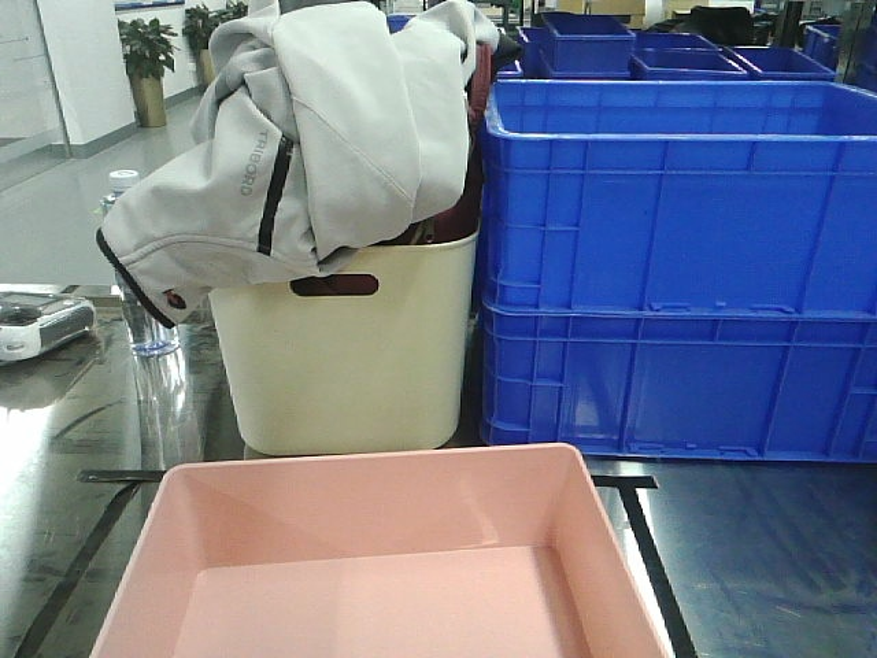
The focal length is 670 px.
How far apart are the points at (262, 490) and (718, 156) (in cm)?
46.0
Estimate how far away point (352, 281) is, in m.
0.601
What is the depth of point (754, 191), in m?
0.569
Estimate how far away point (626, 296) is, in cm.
61.1
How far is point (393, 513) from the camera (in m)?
0.550
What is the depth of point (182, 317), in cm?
53.4
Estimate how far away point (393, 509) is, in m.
0.549
